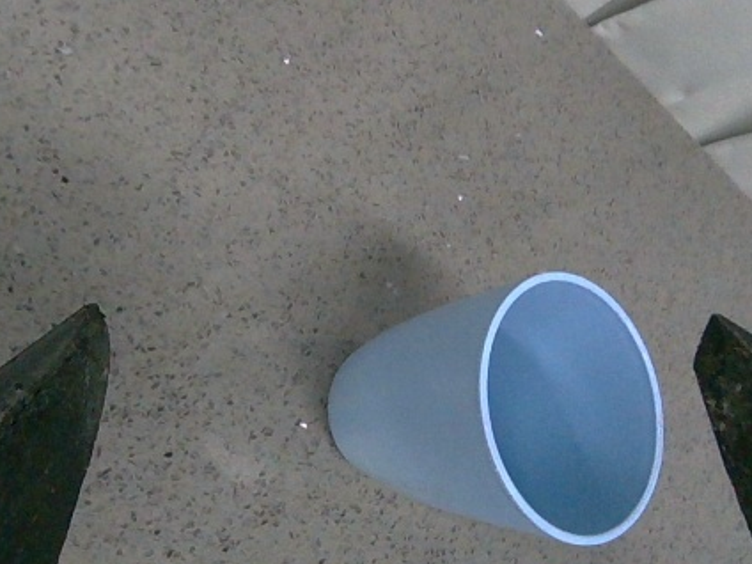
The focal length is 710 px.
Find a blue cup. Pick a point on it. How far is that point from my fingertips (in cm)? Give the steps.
Where the fingertips would meet: pixel (395, 357), depth: about 10.2 cm
Blue cup: pixel (550, 366), depth: about 25.7 cm
Ahead = object depth - fingertip depth = 25.7 - 10.2 = 15.5 cm
Right of the fingertips: about 7.0 cm
Down from the fingertips: about 3.6 cm
Straight-line distance = sqrt(ahead^2 + right^2 + down^2) = sqrt(15.5^2 + 7.0^2 + 3.6^2) = 17.4 cm
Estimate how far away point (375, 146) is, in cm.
33.4
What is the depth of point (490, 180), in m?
0.370
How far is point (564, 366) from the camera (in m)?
0.254
